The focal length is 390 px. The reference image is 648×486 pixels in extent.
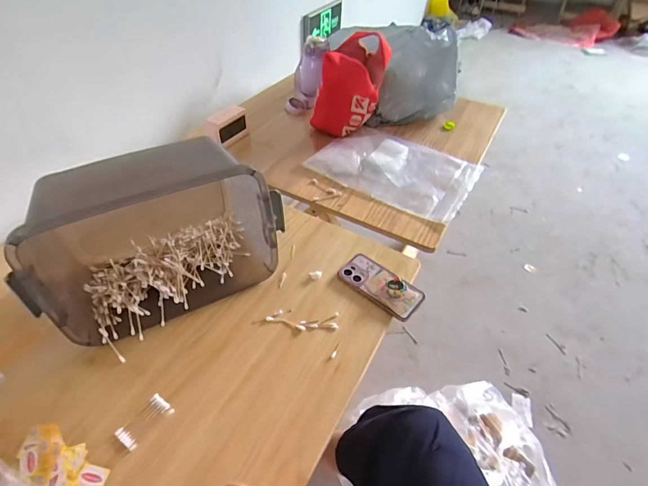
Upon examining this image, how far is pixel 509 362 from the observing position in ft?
4.115

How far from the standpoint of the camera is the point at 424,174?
1.034 m

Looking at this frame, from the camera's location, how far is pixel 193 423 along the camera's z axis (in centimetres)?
56.9

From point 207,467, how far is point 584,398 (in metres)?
1.204

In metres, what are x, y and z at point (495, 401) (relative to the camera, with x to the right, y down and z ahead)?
(0.465, 0.430, 1.049)

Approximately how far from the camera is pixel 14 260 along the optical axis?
50.6 centimetres

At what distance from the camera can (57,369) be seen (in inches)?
24.08

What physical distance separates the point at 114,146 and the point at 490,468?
1252 millimetres

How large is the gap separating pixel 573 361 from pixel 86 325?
143.1 centimetres

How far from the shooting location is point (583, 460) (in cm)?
107.2

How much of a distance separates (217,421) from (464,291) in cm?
119.8

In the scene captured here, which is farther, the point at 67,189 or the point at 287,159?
the point at 287,159

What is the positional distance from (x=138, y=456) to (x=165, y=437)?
1.57 inches

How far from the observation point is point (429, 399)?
3.112 feet

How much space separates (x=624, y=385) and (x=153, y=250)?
1500 millimetres

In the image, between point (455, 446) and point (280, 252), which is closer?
point (455, 446)

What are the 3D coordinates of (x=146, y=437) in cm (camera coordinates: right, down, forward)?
(-25.7, 28.2, 55.9)

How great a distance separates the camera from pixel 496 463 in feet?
3.026

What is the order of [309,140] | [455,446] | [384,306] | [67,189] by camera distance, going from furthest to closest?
[309,140]
[384,306]
[67,189]
[455,446]

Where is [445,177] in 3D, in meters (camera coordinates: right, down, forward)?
(0.323, -0.172, 1.020)

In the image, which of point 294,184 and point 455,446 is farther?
point 294,184

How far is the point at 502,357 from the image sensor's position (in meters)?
1.263

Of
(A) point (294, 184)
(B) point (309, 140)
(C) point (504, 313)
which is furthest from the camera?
(C) point (504, 313)
